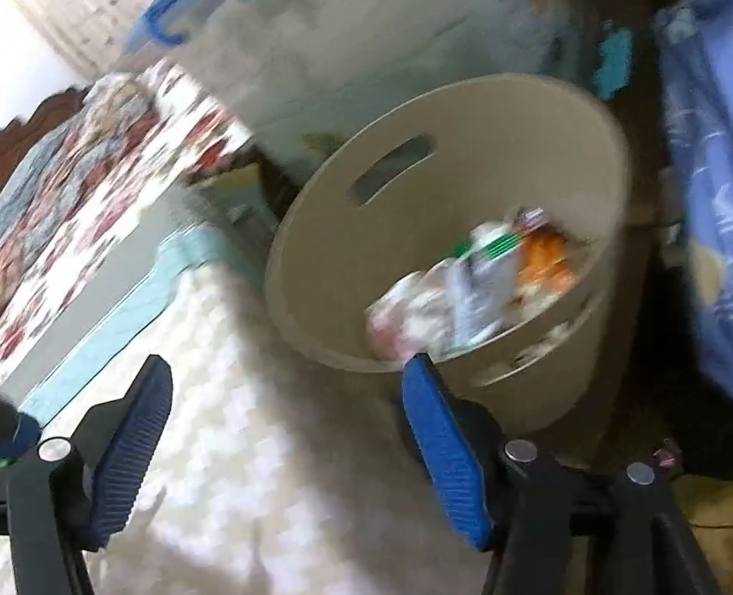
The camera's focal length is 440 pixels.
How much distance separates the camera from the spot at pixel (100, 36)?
1463 mm
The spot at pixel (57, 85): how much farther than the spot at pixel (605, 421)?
1483 mm
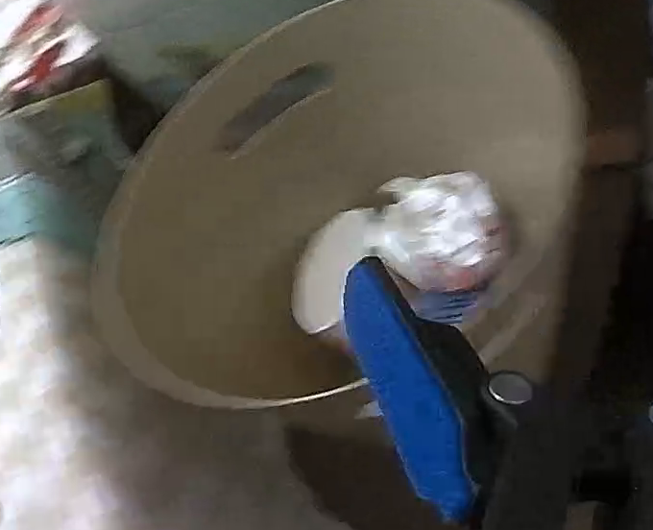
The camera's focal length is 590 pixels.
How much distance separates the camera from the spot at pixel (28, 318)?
247 mm
